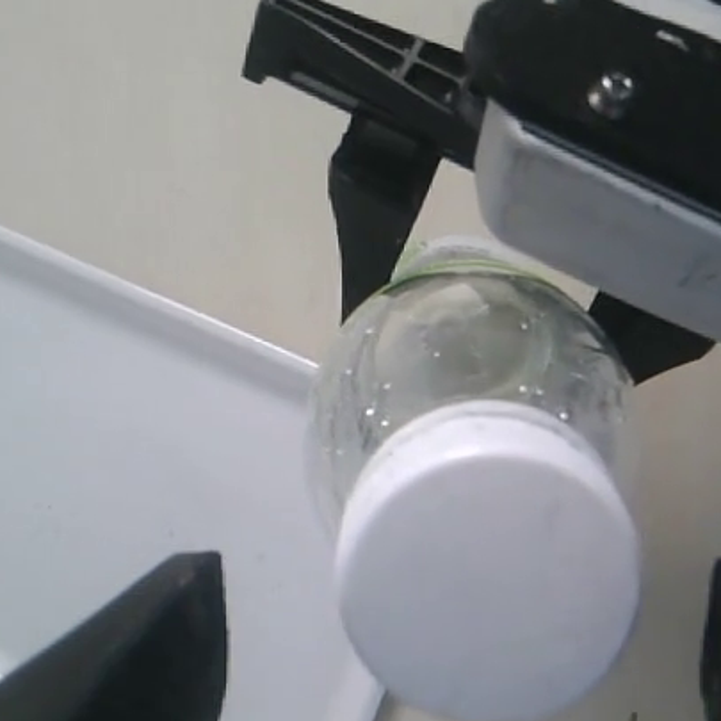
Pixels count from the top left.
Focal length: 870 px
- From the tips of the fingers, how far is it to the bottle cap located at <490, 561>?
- It measures 15 mm.
